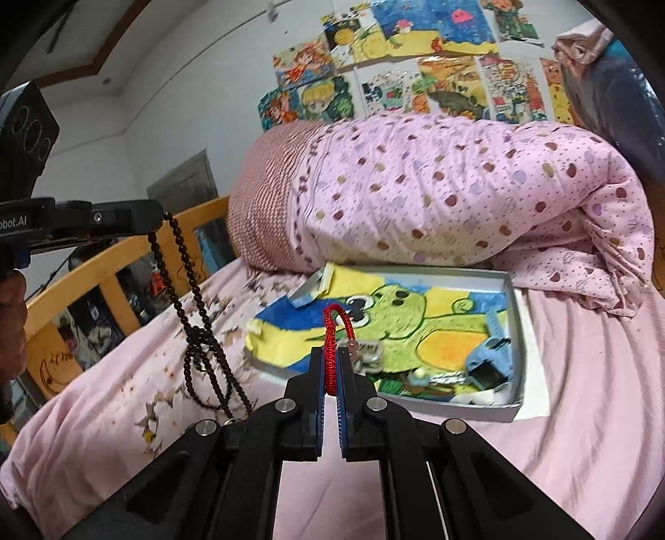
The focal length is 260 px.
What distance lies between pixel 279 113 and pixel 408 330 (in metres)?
1.191

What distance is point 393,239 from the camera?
0.385m

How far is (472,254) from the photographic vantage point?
0.350 m

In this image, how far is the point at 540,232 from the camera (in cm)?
30.8

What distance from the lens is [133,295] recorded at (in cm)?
161.1

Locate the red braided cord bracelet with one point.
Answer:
(333, 332)

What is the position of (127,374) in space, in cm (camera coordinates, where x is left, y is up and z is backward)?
(37.1, -15.7, -34.6)

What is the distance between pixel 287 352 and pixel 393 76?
1.100 m

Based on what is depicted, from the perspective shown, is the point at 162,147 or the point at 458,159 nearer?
the point at 458,159

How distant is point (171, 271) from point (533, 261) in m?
0.764

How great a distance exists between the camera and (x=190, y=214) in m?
0.591

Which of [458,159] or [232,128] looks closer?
[458,159]

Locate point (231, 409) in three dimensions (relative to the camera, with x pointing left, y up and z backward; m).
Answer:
(0.120, -0.150, -0.279)

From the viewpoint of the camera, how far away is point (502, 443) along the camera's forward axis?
0.528ft

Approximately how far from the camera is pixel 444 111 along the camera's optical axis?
0.762 meters

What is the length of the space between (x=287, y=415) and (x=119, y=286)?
1.857 ft

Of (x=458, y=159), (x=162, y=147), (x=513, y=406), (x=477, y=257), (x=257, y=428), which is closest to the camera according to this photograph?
(x=257, y=428)

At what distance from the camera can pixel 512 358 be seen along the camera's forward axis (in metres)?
0.234
